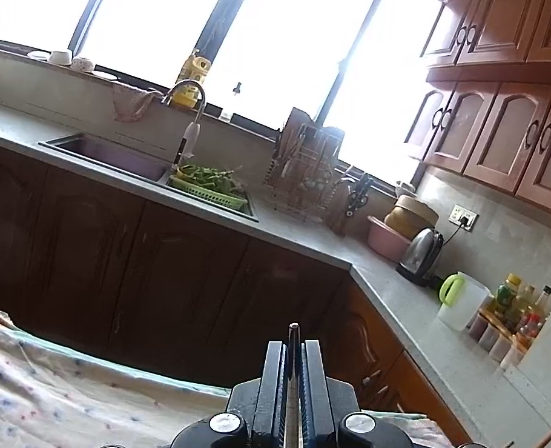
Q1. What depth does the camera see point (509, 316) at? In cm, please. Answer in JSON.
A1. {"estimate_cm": 108}

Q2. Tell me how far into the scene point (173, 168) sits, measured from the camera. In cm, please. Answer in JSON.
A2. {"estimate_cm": 135}

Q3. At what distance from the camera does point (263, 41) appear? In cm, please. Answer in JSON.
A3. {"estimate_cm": 172}

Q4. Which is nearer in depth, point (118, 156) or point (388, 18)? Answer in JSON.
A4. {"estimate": "point (118, 156)"}

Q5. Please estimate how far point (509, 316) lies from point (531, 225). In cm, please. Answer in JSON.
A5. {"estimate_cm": 38}

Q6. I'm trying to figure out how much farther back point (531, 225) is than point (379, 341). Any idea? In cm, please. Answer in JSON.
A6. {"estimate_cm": 23}

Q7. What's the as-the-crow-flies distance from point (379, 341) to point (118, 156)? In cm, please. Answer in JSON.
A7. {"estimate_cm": 122}

